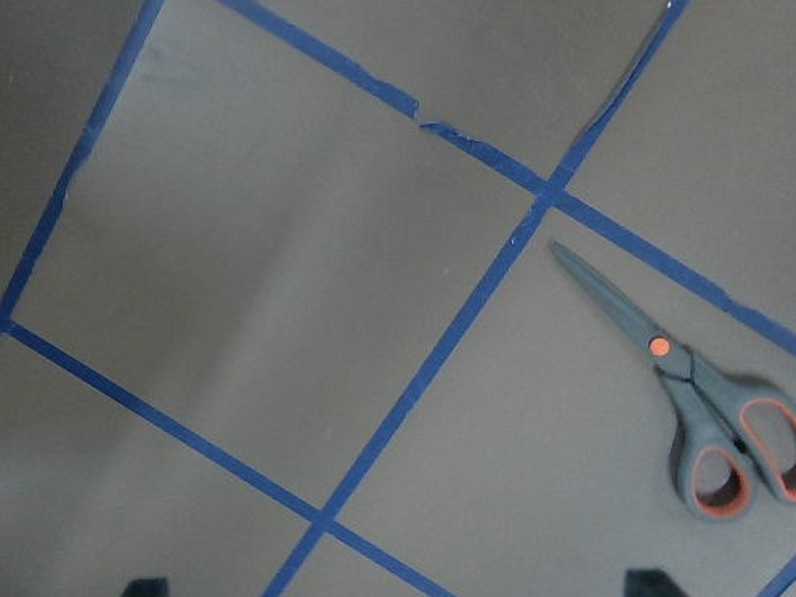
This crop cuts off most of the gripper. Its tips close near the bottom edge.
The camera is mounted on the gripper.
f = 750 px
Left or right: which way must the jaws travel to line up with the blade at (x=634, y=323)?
right
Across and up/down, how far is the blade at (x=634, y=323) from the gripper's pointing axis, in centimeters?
right 14.9 cm / up 2.9 cm
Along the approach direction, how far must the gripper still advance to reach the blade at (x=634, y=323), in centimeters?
around 25.5 cm
